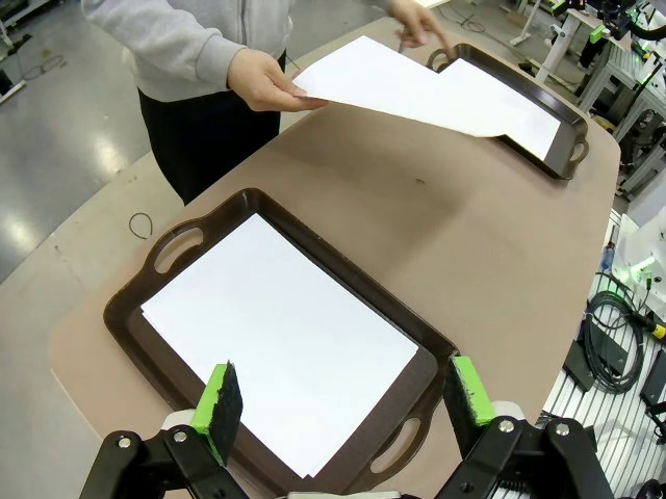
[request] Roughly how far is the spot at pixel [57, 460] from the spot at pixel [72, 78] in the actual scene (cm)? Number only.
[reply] 228.7
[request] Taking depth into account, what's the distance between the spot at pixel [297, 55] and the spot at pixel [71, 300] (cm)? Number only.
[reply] 186.2
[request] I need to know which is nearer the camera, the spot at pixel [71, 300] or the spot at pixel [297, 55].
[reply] spot at pixel [71, 300]
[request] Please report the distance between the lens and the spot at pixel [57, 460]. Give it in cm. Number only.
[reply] 100.3
